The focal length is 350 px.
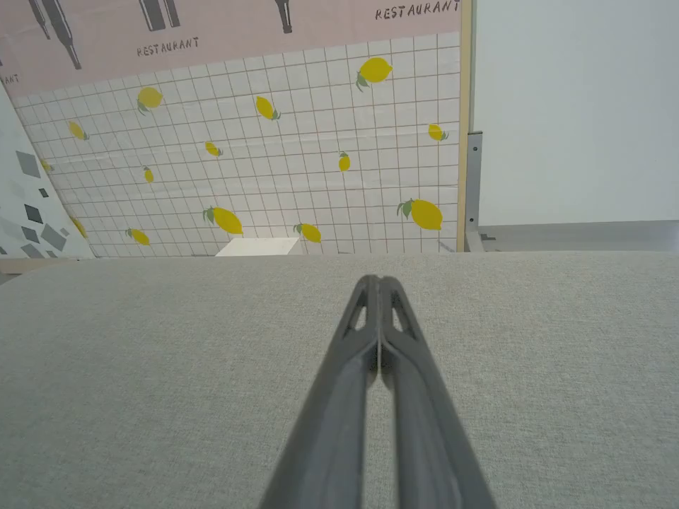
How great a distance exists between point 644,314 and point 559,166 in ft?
2.689

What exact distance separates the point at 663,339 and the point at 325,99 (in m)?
0.787

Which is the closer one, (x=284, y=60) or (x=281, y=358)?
(x=281, y=358)

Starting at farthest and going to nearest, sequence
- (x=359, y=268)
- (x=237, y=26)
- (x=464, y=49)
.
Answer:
1. (x=237, y=26)
2. (x=464, y=49)
3. (x=359, y=268)

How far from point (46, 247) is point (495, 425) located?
1.658 metres

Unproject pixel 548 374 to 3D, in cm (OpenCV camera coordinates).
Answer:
(15.5, 8.9, 24.7)

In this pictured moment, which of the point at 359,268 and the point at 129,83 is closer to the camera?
the point at 359,268

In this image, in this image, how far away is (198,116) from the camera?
0.936 m

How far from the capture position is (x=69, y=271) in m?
0.568

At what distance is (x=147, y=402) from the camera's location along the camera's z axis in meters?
0.287

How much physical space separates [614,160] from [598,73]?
0.802 ft

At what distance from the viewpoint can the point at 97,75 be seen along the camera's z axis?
94.3cm

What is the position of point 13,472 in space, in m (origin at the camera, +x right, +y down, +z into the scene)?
(-0.233, 0.156, 0.254)

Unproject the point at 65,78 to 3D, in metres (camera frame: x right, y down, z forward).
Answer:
(-0.739, -0.476, 0.969)

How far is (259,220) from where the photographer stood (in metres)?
1.064

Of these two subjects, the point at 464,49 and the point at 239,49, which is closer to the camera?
the point at 464,49

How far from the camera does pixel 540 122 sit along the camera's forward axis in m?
0.907

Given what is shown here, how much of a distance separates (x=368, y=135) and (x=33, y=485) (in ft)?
2.665

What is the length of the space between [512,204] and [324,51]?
693mm

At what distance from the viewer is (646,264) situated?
35.7 cm

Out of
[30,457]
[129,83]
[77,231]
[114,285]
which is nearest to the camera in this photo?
[30,457]

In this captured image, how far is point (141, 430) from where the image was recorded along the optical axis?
10.47 inches

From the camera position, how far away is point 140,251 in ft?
4.116
